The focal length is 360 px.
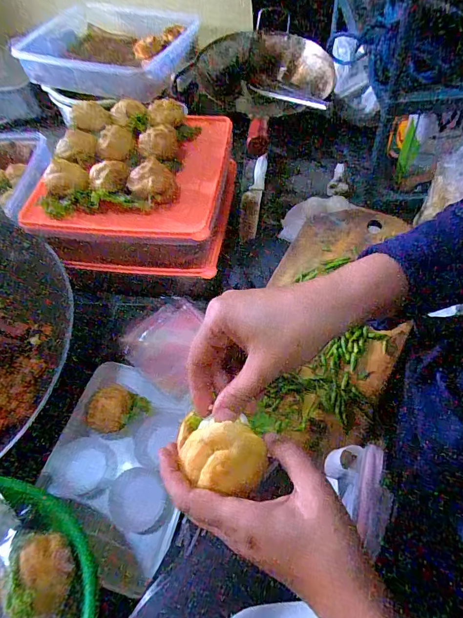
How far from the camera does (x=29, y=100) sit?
0.86 m

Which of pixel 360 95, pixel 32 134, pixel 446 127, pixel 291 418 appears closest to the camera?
pixel 291 418

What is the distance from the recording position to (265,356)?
0.23 m

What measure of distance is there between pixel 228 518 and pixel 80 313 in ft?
1.43

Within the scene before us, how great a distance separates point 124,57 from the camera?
38.83 inches

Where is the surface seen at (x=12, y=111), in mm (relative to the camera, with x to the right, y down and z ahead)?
(-519, -468, 863)

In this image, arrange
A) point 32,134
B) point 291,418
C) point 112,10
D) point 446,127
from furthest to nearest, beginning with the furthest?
point 112,10
point 32,134
point 446,127
point 291,418

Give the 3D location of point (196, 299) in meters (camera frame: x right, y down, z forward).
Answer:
(-0.061, -0.016, 0.629)

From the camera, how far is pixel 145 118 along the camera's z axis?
603 mm

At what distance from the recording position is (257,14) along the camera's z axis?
88.7 cm

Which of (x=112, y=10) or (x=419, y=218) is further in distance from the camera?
(x=112, y=10)

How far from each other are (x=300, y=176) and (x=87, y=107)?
413mm

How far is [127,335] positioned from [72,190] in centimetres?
22.8

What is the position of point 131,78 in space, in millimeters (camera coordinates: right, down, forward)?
(-208, -478, 757)

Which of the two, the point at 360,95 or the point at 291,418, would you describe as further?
the point at 360,95

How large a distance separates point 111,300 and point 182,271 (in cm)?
13.0

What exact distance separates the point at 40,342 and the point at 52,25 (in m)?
0.89

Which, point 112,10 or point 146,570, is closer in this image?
point 146,570

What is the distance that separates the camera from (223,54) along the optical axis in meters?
0.81

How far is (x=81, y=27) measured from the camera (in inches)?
36.79

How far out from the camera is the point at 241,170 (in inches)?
28.77

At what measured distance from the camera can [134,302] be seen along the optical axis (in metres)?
0.60

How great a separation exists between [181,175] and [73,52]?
0.74 m
